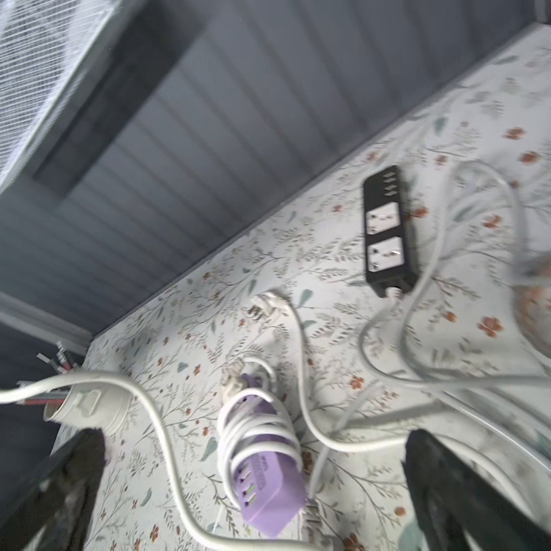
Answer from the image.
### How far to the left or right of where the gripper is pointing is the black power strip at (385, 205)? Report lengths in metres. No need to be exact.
Roughly 0.15 m to the right for the black power strip at (385, 205).

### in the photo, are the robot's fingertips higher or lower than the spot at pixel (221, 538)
In the photo, the robot's fingertips appear higher than the spot at pixel (221, 538).

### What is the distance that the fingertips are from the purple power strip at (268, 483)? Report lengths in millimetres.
It measures 196 mm.

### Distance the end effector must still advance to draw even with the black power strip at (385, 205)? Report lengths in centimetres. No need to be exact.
30 cm or so.

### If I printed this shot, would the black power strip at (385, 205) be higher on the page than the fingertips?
Yes.

